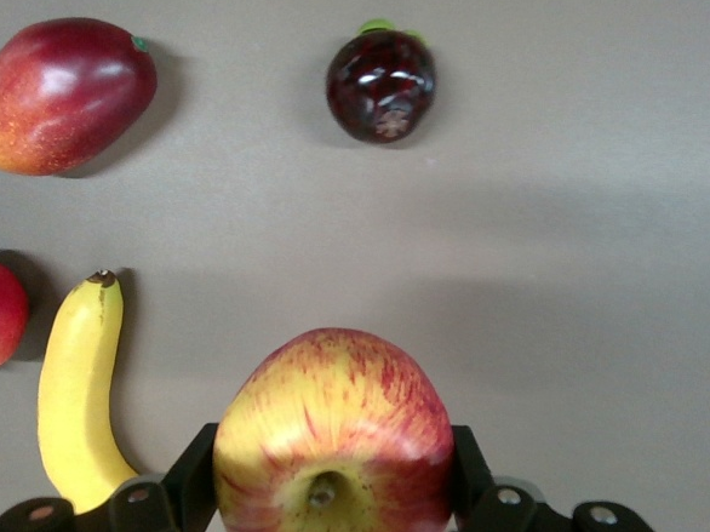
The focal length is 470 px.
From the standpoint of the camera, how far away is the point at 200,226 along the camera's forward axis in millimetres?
313

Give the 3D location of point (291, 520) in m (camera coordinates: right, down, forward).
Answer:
(-0.017, 0.067, 0.121)

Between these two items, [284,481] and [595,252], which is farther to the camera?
[595,252]

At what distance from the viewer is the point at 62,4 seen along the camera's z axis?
0.965 feet

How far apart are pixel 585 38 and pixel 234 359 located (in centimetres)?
30.4

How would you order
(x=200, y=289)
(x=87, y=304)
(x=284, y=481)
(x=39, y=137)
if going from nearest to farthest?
(x=284, y=481)
(x=39, y=137)
(x=87, y=304)
(x=200, y=289)

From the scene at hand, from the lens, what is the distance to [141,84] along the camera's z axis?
265 millimetres

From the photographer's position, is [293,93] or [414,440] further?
[293,93]

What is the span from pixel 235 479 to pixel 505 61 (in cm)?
27.3

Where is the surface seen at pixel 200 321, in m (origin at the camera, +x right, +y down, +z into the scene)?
(-0.106, 0.039, 0.324)

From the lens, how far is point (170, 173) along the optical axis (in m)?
0.308

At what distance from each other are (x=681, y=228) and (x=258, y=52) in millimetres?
290

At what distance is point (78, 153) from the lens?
0.275m

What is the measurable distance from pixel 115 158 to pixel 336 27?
16.3 cm

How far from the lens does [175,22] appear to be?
0.958ft

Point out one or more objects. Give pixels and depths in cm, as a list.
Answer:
- banana (78, 395): 30.1 cm
- apple (333, 447): 11.6 cm

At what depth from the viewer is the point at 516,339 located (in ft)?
1.029

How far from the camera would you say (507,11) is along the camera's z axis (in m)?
0.280
